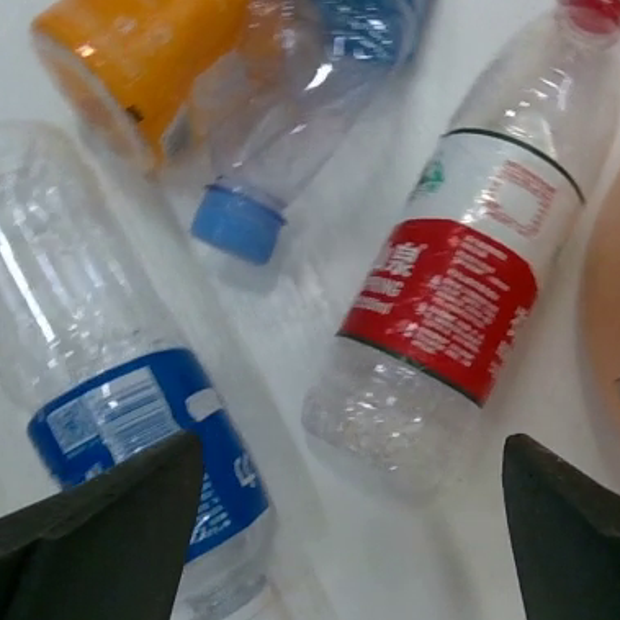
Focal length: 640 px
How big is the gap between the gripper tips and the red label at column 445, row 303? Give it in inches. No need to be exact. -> Distance is 3in.
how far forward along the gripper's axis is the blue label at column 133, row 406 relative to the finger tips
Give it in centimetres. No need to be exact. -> Roughly 4cm ahead of the tips.
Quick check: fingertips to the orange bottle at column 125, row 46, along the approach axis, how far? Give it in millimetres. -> 137mm in the pointing direction.
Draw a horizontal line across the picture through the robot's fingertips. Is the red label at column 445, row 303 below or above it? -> In the picture, the red label at column 445, row 303 is above the robot's fingertips.
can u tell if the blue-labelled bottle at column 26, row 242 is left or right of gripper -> Left!
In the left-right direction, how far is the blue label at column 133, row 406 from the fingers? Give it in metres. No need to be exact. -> Looks like 0.07m to the left.
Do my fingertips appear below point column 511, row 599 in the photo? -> No.
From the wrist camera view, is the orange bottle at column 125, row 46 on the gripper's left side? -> yes
